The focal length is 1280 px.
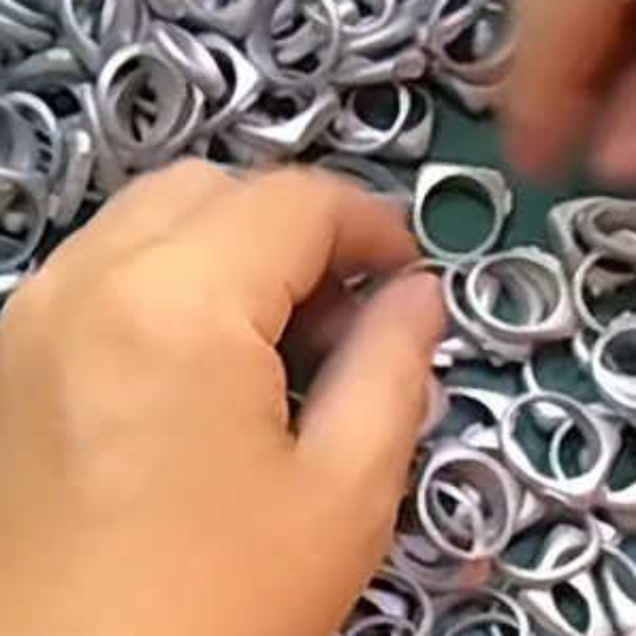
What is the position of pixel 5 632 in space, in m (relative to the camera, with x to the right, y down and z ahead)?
(-0.045, 0.046, 0.180)

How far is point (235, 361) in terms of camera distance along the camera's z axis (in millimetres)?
188

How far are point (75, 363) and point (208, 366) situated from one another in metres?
0.020

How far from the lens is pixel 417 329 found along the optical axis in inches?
9.07

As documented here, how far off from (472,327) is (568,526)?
4.4 centimetres

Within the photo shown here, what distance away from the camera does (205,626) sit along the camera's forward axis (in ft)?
0.588

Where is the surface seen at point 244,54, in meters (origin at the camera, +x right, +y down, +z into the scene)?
(-0.016, -0.055, 0.272)

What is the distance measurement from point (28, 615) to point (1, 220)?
0.374ft

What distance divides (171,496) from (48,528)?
0.019m

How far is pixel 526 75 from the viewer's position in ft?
0.753

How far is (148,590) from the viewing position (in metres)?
0.177

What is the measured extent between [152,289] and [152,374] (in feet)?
0.044

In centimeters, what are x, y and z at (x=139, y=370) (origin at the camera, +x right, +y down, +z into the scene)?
(-2.6, 0.8, 18.3)

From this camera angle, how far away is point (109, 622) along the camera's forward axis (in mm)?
177

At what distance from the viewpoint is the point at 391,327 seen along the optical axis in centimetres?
22.7

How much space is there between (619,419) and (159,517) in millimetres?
111

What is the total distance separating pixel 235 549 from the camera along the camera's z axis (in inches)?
7.18

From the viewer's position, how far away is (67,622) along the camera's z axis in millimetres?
177
